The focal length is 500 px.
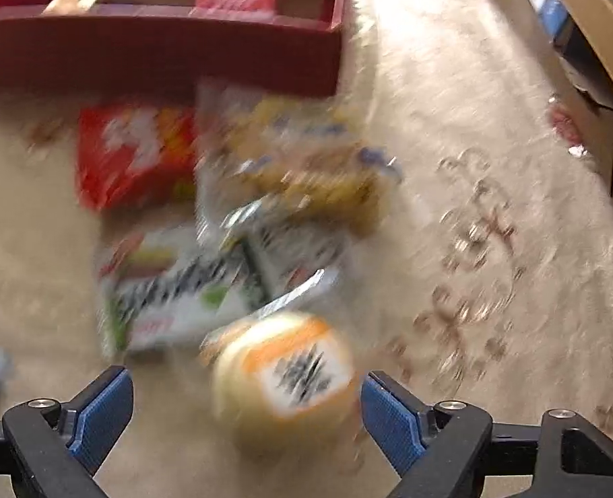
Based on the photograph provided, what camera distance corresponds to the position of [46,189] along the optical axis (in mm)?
267

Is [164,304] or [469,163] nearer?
[164,304]

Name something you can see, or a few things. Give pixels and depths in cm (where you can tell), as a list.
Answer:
- round wrapped bun (285, 381): 18.4 cm
- red box (150, 4)

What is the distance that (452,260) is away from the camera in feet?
0.86

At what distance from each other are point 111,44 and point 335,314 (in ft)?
0.67

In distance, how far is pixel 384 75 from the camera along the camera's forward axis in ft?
1.10

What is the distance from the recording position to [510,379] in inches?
9.19

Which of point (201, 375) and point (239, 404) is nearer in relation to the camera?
point (239, 404)

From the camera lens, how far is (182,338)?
0.713 ft

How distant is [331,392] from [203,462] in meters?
0.07

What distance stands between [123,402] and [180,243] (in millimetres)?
131

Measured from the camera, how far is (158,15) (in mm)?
249

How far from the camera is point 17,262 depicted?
241 millimetres

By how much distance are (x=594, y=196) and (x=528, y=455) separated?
272 millimetres

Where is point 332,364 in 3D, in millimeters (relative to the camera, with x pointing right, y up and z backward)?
(10, -44, -188)

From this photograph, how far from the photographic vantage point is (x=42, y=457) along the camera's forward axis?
0.07 m

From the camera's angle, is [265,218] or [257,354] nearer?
[257,354]

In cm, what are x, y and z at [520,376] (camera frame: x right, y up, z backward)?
(11.0, -6.3, -23.4)
